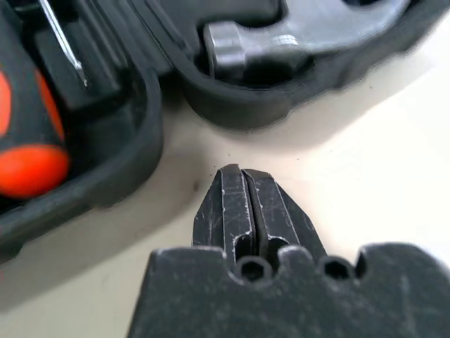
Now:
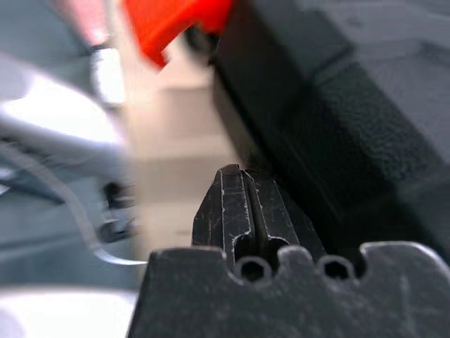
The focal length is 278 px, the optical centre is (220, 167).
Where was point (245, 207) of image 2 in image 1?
on the gripper
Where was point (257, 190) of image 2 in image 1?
on the gripper
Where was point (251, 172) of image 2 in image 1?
on the gripper
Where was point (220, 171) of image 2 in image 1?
on the gripper
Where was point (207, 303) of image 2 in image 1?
on the gripper
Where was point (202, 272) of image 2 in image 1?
on the gripper
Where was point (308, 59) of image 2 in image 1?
out of view
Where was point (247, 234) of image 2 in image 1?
on the gripper
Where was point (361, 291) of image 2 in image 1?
on the gripper
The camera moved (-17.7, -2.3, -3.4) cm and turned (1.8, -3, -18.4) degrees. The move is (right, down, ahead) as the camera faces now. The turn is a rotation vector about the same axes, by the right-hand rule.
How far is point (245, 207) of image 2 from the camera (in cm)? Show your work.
Same point in image 1: it moves with the camera, so can't triangulate
Estimated depth ≈ 7.0 cm
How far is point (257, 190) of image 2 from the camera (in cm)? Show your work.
Same point in image 1: it moves with the camera, so can't triangulate
Estimated depth ≈ 7.7 cm
